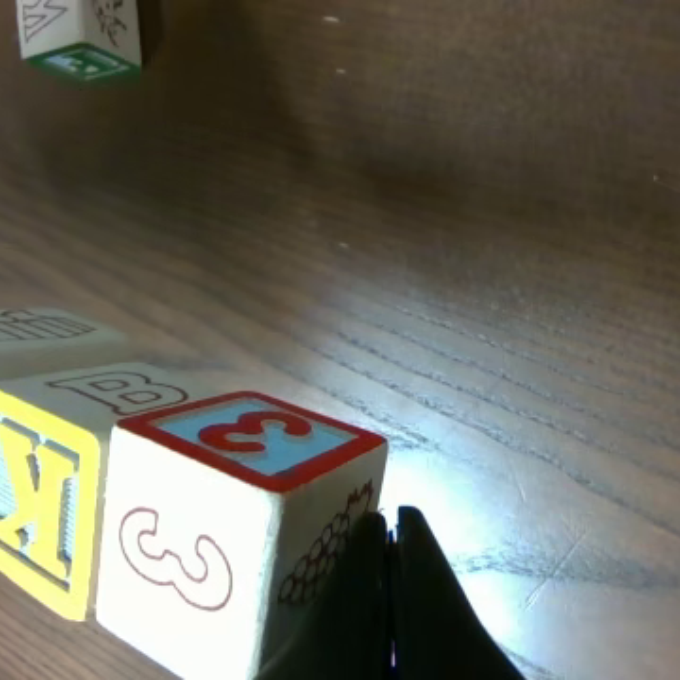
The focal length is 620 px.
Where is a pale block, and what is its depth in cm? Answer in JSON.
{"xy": [48, 414], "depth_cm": 9.7}
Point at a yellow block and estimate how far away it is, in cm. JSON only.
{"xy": [51, 456], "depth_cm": 9.6}
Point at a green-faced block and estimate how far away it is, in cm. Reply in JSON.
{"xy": [82, 44], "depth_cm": 21.4}
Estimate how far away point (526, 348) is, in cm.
19.5
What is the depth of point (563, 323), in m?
0.190
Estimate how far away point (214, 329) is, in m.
0.236
